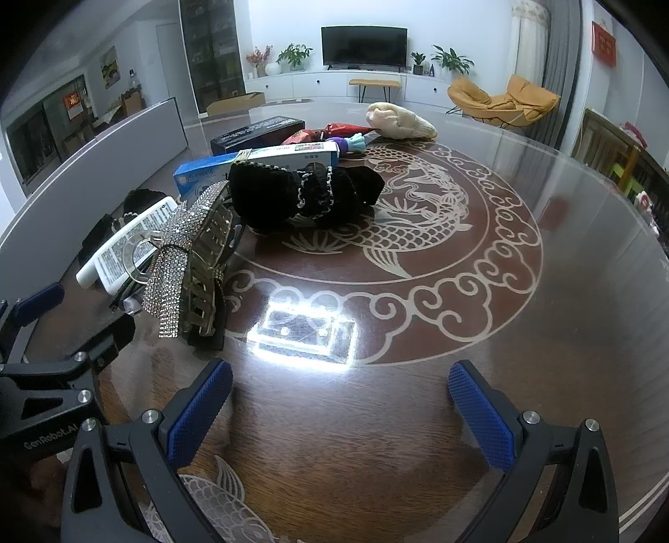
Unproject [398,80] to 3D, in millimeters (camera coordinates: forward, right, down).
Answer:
(2188, 667, -2322)

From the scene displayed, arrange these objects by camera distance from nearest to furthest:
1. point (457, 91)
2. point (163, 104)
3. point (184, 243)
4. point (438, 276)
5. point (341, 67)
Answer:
point (184, 243), point (438, 276), point (163, 104), point (457, 91), point (341, 67)

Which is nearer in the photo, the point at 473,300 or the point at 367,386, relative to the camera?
the point at 367,386

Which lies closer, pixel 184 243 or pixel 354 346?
pixel 184 243

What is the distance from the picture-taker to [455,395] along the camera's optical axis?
0.332ft

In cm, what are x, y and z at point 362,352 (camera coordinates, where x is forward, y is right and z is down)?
(12.4, 1.1, 3.4)

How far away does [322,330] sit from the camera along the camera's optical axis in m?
0.132

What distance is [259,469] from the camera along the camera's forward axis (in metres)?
0.088

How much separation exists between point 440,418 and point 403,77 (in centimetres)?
323.7

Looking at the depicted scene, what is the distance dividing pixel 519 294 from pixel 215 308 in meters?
0.191

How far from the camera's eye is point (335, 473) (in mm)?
89

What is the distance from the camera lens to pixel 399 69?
2.221 meters

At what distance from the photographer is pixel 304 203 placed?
0.149 metres

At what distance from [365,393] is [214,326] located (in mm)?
89

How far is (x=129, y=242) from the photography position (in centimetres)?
10.9

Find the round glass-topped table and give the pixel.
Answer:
(565, 251)

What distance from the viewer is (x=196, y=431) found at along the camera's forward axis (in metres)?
0.068

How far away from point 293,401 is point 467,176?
0.881ft
